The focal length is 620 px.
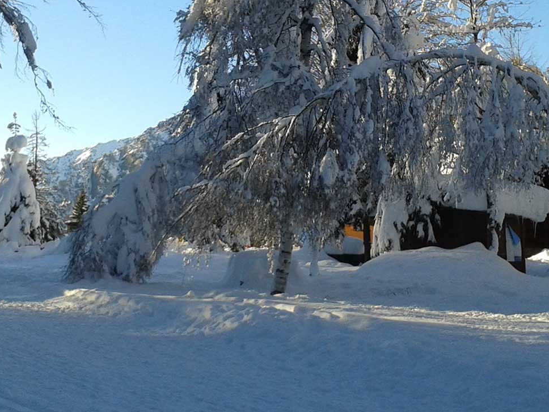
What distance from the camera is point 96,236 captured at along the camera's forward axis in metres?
14.3

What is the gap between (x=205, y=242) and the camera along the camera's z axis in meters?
12.9

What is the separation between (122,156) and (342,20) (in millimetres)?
6612

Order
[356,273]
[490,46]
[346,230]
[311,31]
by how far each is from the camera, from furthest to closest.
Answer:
1. [346,230]
2. [490,46]
3. [356,273]
4. [311,31]

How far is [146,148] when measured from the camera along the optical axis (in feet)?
49.6

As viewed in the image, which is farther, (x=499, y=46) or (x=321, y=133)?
(x=499, y=46)

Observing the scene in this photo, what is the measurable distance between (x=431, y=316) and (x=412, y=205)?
854 cm

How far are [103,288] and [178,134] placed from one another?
376 centimetres

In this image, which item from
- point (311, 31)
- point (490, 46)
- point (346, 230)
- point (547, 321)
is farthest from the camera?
point (346, 230)

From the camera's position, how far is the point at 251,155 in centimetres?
1103

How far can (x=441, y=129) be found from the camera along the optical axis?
37.3 ft

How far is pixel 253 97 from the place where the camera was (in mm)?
12218

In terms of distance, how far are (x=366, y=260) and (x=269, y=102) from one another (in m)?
12.5

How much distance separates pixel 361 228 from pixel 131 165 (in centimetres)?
972

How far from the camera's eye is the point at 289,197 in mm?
11504

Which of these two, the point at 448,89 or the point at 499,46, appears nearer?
the point at 448,89

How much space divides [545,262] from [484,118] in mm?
21425

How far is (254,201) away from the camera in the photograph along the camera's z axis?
11.5 m

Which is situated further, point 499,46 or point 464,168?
point 499,46

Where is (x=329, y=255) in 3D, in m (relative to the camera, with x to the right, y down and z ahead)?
(2.15, 1.92, 24.61)

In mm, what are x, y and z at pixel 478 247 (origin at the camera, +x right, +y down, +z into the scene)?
(5505, 1119, 16917)

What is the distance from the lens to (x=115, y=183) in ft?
48.3

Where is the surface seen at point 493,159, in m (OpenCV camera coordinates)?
(3.74, -0.80, 10.74)
